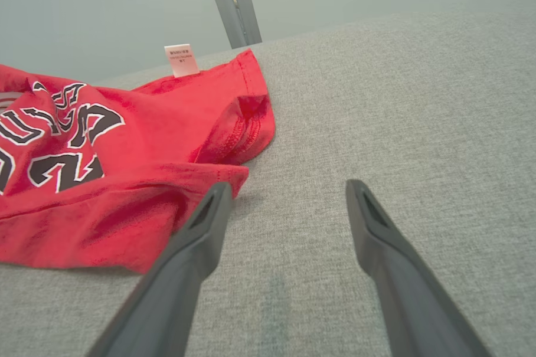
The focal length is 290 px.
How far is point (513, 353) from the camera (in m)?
0.107
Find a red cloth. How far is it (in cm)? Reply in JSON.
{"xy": [144, 147], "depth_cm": 20.0}
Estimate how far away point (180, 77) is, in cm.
29.8
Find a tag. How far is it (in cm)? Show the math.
Position in the image: (181, 57)
Opposite edges: (177, 45), (187, 75)
Size in the image = √((187 - 177)² + (75 - 45)²) = 32 px
True size ≈ 3.0 cm
Depth = focal length · true size / size in the image = 290 · 3.0 / 32 = 27.2 cm
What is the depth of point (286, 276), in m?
0.143
